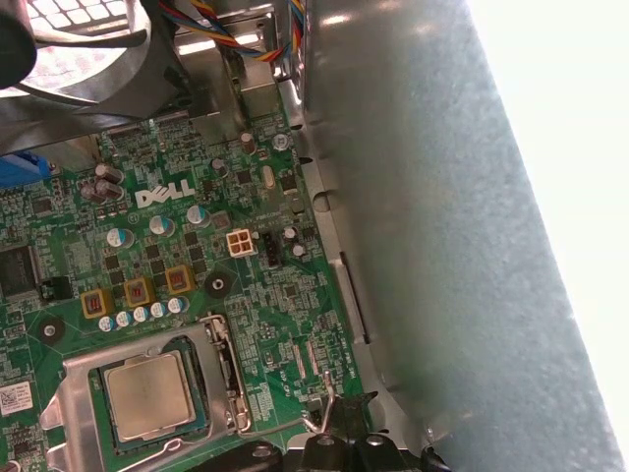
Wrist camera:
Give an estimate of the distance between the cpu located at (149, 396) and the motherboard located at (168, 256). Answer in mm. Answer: 60
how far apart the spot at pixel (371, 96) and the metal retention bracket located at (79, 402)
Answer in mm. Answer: 162
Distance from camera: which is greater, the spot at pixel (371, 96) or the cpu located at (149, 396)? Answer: cpu located at (149, 396)
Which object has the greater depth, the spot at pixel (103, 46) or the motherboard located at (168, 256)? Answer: motherboard located at (168, 256)
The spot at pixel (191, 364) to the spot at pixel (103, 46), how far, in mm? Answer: 122
